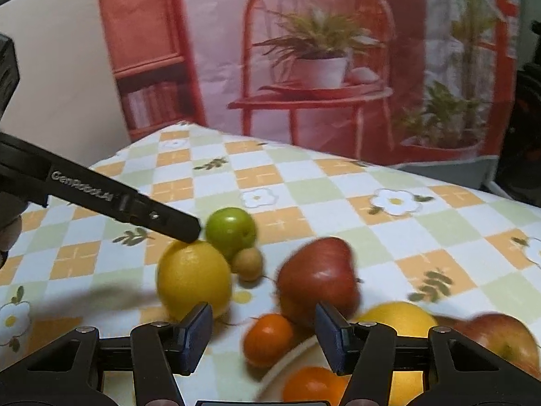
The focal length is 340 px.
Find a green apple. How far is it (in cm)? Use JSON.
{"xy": [231, 231], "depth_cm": 28.1}
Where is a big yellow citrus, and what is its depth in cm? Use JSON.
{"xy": [193, 272], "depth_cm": 21.3}
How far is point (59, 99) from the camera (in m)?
0.99
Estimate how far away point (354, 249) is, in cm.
30.0
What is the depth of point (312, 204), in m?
0.36
